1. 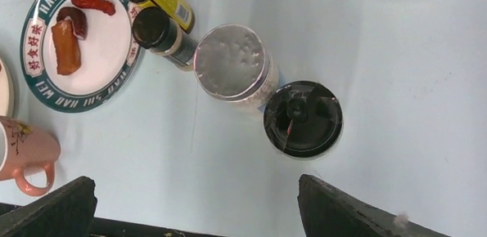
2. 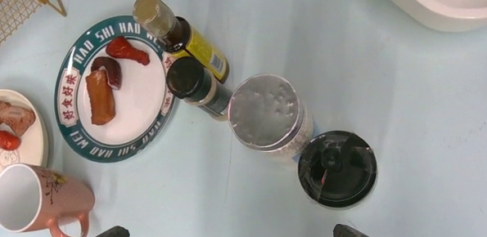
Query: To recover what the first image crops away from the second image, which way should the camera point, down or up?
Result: up
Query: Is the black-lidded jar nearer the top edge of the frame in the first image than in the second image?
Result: yes
